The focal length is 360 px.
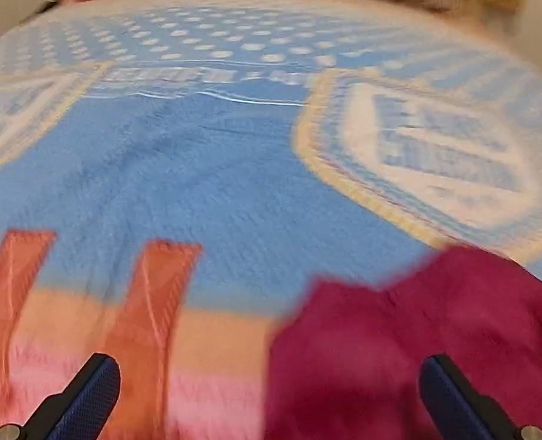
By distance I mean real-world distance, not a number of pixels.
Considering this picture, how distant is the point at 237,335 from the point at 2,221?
21.7cm

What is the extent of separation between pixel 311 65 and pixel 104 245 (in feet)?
1.263

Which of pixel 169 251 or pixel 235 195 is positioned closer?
pixel 169 251

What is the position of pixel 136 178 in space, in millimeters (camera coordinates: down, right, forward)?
(-35, -109, 281)

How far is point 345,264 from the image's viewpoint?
0.237 metres

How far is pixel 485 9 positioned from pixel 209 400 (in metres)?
1.904

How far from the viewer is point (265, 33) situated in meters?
0.587

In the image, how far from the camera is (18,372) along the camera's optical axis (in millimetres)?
159

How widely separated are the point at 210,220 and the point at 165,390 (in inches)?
4.92

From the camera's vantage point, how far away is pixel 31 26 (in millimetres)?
769

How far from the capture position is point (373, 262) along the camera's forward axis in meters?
0.240

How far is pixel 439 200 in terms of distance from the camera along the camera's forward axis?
29.6 cm

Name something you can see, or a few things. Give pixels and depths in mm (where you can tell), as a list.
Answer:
- folded magenta puffer jacket (367, 381)
- bedspread (176, 176): 286 mm

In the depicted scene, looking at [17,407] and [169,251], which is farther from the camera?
[169,251]

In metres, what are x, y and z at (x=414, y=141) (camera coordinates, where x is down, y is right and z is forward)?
(-0.086, 0.151, 0.358)

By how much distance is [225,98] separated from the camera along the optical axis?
1.266 ft

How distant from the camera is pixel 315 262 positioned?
0.774 feet

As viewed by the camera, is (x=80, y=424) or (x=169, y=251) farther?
(x=169, y=251)
